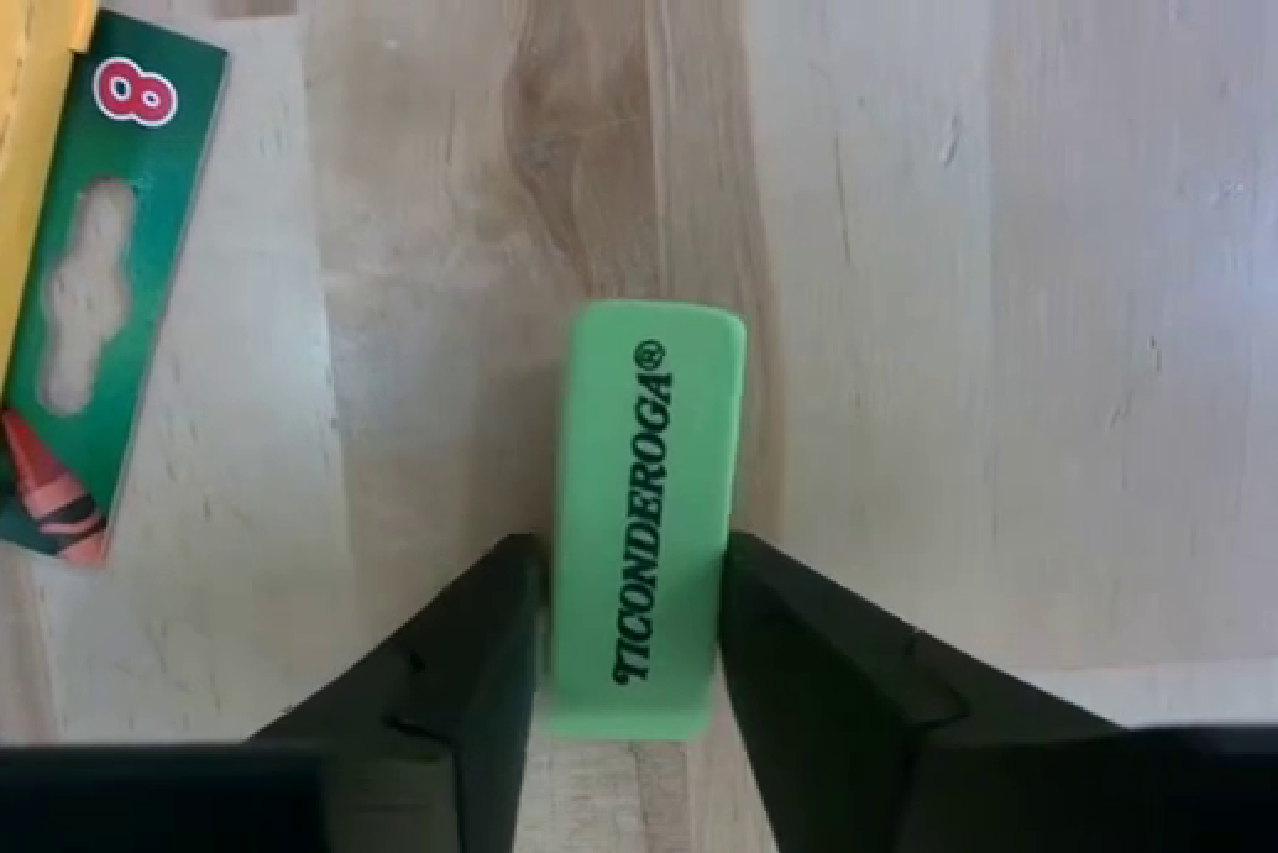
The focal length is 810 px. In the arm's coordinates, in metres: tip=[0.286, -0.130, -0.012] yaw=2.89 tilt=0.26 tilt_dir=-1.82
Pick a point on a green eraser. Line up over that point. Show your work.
Green eraser: pixel (636, 522)
Spot straight below the gripper: (640, 577)
Offset right in the image ~ -0.001 m
Offset up in the image ~ 0.009 m
Image right, in the arm's axes = (cos(yaw), sin(yaw)) = (cos(2.89), sin(2.89)) = (-0.969, 0.249)
Image up, in the arm's axes = (-sin(yaw), cos(yaw)) = (-0.249, -0.969)
Move = offset right * image right + offset up * image up = -0.001 * (-0.969, 0.249) + 0.009 * (-0.249, -0.969) = (-0.001, -0.009) m
New position = tip + move = (0.286, -0.130) + (-0.001, -0.009) = (0.285, -0.139) m
Length of the move = sqrt((-0.001)**2 + (-0.009)**2) = 0.009 m
Already lined up (within 0.02 m)? 0.009 < 0.02, so yes
